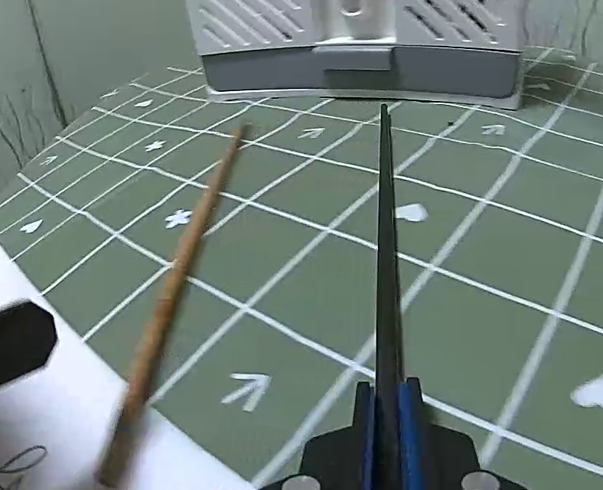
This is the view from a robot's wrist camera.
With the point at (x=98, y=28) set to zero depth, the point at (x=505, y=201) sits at -56 centimeters.
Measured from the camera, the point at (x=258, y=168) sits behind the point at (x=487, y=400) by 13 centimeters.
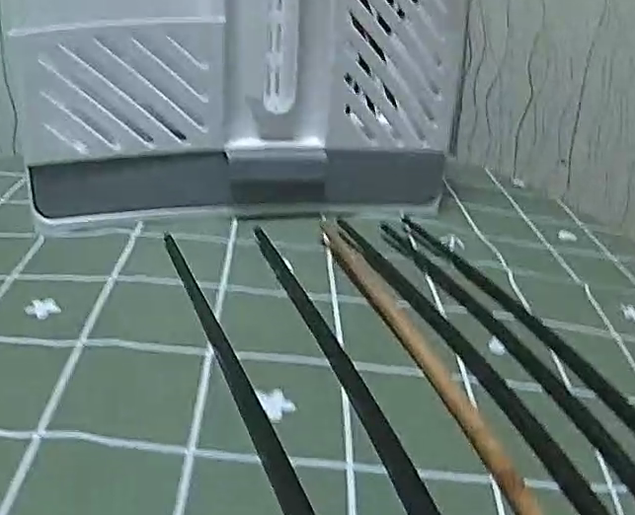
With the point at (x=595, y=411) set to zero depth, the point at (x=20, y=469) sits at -7 centimeters.
